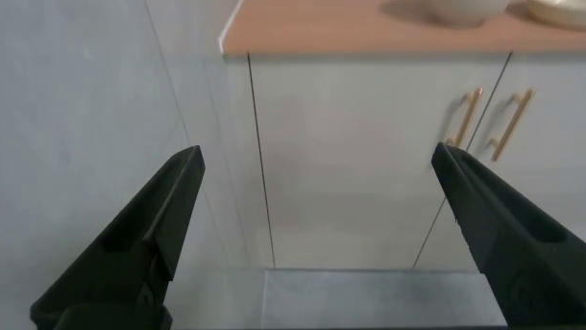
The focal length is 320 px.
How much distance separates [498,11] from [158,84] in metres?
0.451

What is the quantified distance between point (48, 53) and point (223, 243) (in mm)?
356

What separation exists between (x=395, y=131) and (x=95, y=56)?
0.457 m

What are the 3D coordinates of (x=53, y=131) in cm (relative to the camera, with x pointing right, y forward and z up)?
(-11.3, 14.8, 1.6)

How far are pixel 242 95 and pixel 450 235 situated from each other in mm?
589

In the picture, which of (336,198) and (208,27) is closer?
(208,27)

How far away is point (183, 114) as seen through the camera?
11.44 inches

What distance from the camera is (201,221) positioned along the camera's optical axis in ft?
1.186

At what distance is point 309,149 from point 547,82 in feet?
1.267

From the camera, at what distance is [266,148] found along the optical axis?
0.552m

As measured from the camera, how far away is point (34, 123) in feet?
0.453

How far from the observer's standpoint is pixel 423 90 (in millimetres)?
479

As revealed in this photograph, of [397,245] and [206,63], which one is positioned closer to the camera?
[206,63]

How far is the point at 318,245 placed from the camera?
2.521 feet

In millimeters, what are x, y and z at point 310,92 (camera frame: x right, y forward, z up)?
(27, 478, 110)

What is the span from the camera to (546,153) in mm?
571

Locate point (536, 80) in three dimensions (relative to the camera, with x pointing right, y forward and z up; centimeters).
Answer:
(37.5, 47.2, 13.0)

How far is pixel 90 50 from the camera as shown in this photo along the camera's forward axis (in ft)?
0.557

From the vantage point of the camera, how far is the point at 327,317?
0.899m

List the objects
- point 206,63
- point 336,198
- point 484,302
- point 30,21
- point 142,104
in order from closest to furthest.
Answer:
point 30,21 < point 142,104 < point 206,63 < point 336,198 < point 484,302

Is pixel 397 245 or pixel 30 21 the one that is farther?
pixel 397 245

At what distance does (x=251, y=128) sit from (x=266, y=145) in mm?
44

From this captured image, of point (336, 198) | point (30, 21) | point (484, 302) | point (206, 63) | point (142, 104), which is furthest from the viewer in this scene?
point (484, 302)
